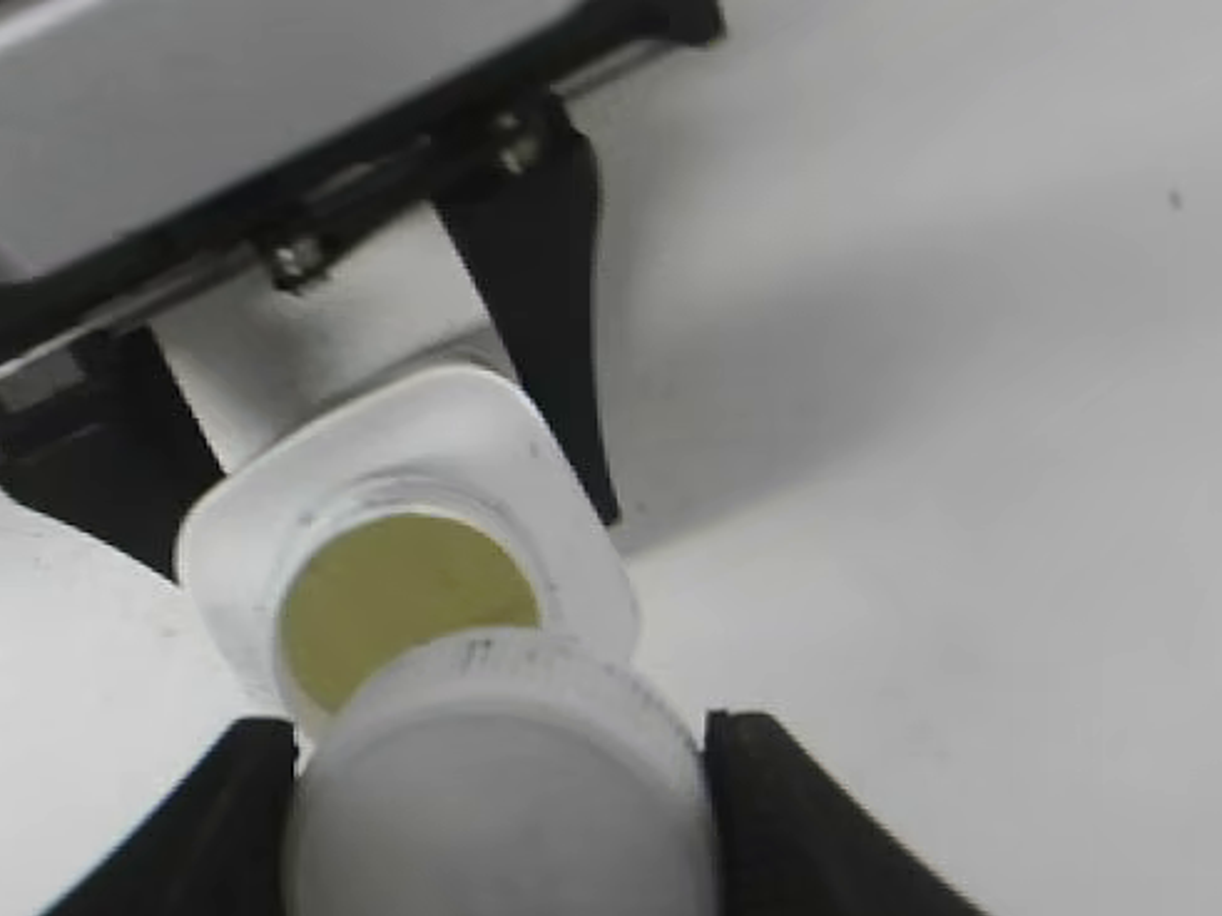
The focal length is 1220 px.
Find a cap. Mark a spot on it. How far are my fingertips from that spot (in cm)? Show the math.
Where the fingertips would meet: at (504, 809), depth ≈ 12.1 cm
Cap: at (503, 892), depth ≈ 10.2 cm
Ahead = object depth - fingertip depth = 10.2 - 12.1 = -1.9 cm
Right of the fingertips ≈ 0.0 cm
Down from the fingertips ≈ 0.3 cm
Distance = √(ahead² + right² + down²) = √((-1.9)² + 0.0² + 0.3²) = 1.9 cm
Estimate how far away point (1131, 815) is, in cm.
27.6
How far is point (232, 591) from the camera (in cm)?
17.1
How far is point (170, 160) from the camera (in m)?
0.106
